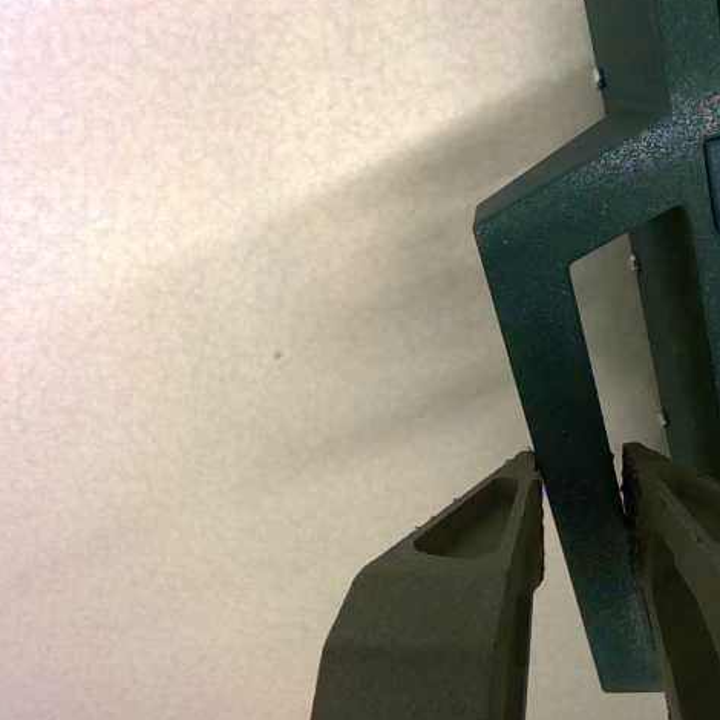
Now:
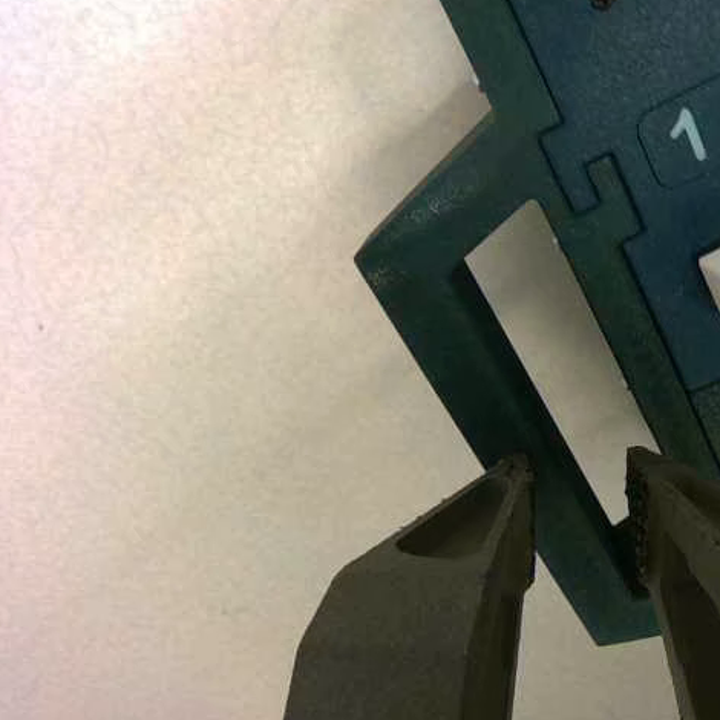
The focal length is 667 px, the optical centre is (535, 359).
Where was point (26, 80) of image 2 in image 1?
[357, 131]
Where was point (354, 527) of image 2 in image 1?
hidden
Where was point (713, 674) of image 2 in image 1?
on the gripper
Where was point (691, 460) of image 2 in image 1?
moved
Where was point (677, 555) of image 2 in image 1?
on the gripper
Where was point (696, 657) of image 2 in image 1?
on the gripper
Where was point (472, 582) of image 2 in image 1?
on the gripper
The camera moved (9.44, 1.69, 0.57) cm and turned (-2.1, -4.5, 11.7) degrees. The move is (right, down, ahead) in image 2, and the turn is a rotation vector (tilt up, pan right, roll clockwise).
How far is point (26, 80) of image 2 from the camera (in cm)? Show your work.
In image 1: (357, 131)
Lens distortion: too large to triangulate
Estimated depth: about 18.5 cm
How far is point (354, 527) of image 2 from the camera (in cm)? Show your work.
In image 1: hidden, so can't triangulate
Estimated depth: about 25.3 cm
